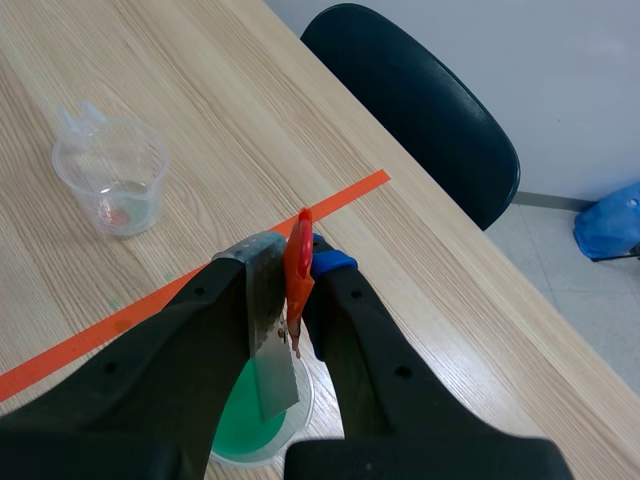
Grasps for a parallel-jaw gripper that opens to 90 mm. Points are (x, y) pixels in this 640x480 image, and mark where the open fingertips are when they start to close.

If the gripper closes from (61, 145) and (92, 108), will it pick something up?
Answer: No

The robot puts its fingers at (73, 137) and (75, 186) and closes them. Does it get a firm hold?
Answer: No

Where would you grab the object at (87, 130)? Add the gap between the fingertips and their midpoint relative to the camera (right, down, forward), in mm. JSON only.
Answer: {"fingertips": [[95, 171], [183, 179]], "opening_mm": 78, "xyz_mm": [-178, -60, 374]}

